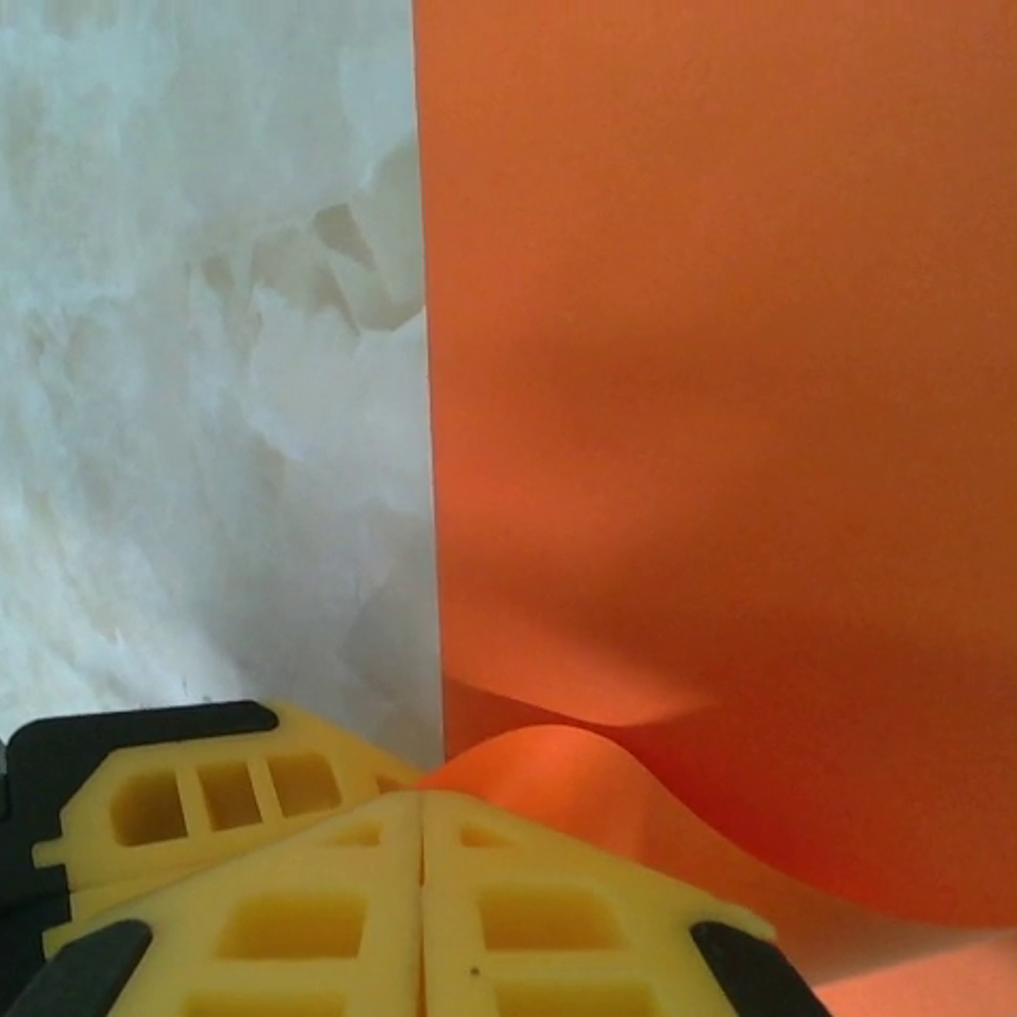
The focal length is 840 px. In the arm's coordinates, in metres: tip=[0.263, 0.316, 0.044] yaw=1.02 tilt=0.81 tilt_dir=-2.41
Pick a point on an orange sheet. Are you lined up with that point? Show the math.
Orange sheet: pixel (763, 255)
Spot straight below the gripper: (590, 732)
Offset right in the picture ≈ 0.018 m
Offset up in the picture ≈ 0.063 m
Picture right, in the arm's axes = (cos(yaw), sin(yaw)) = (cos(1.02), sin(1.02)) = (0.523, 0.852)
Picture up, in the arm's axes = (-sin(yaw), cos(yaw)) = (-0.852, 0.523)
Move = offset right × picture right + offset up × picture up = 0.018 × (0.523, 0.852) + 0.063 × (-0.852, 0.523) = (-0.044, 0.048) m
New position = tip + move = (0.263, 0.316) + (-0.044, 0.048) = (0.219, 0.364) m
Distance to move = √((-0.044)² + 0.048²) = 0.065 m
Lined up (within 0.02 m)? 0.065 ≥ 0.02, so no
